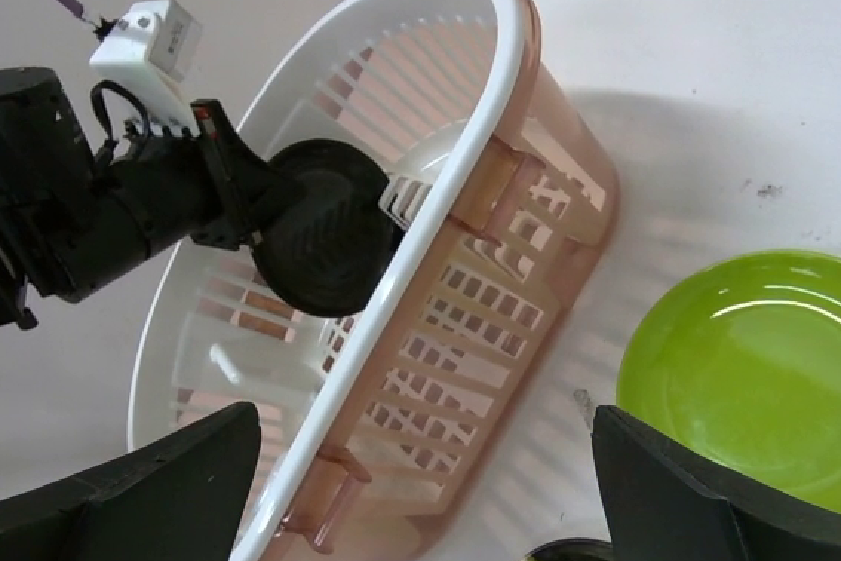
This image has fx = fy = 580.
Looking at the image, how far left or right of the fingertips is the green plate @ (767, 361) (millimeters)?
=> Taken left-right from the claw, the green plate @ (767, 361) is located 174 mm to the right.
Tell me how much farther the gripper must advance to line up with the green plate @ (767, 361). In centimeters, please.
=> Moving straight along its axis, the tool tip reaches the level of the green plate @ (767, 361) after 10.8 cm.
